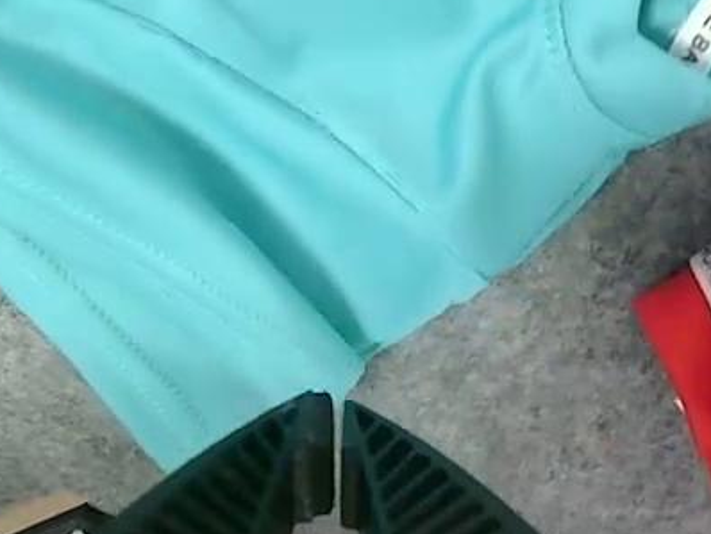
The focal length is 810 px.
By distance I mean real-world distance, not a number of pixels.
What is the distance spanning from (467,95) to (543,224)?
39mm

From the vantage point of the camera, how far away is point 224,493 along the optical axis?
0.347 feet

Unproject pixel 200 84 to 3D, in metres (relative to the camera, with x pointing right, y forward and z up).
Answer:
(-0.037, 0.196, 0.044)

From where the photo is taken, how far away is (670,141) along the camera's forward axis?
20.2cm

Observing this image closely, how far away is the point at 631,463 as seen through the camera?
23.3 cm

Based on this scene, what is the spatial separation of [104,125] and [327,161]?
54 mm

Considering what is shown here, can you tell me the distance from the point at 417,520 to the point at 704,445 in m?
0.113

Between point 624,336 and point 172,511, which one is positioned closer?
point 172,511

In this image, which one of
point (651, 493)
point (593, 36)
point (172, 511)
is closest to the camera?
point (172, 511)

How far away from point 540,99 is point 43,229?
0.125 metres

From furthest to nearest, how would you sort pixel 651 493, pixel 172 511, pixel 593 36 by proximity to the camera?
pixel 651 493, pixel 593 36, pixel 172 511

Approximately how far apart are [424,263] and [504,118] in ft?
0.136

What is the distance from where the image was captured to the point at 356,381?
213mm

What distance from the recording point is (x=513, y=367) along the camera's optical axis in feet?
0.729

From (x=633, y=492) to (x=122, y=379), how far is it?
0.149 metres

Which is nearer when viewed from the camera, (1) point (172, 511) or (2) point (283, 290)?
(1) point (172, 511)

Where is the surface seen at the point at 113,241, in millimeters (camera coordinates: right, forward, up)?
(-57, 193, 6)

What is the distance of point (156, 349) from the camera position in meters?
0.208

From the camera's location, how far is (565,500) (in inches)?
9.33

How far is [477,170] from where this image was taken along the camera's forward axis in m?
0.199

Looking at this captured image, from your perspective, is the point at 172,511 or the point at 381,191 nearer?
the point at 172,511

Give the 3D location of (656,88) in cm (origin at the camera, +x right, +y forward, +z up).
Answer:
(6.7, 18.1, 4.0)

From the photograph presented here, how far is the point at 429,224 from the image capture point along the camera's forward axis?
20.4cm
